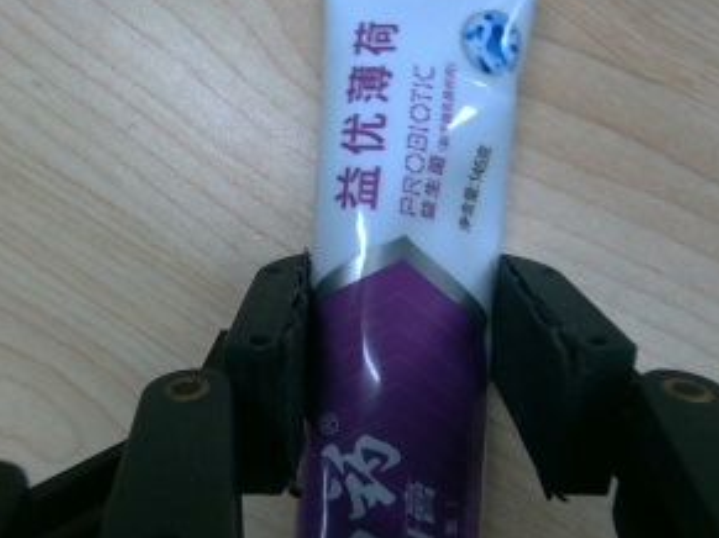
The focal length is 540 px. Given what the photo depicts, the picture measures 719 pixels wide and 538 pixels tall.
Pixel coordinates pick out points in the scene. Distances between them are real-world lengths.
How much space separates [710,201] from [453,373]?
76 mm

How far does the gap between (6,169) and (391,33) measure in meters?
0.090

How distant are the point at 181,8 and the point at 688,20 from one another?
113 mm

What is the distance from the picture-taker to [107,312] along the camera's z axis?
0.373 ft

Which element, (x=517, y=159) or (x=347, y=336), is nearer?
(x=347, y=336)

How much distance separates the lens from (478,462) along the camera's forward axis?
83mm

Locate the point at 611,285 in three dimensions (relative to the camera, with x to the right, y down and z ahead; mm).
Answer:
(53, 3, 113)

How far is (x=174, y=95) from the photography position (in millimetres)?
118

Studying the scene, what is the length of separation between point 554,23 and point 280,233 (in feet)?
0.249

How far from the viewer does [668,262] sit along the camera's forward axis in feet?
0.371

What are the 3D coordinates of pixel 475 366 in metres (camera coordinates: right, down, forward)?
(0.018, 0.015, 0.083)

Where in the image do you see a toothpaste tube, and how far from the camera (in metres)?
(408,201), 0.082 metres

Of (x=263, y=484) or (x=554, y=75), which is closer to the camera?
(x=263, y=484)

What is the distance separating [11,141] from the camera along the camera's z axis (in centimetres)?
11.8

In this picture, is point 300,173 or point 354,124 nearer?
point 354,124

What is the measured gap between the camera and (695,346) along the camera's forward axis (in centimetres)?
11.2

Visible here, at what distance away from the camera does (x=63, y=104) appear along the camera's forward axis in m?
0.118

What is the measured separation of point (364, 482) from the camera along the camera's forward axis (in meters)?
0.076
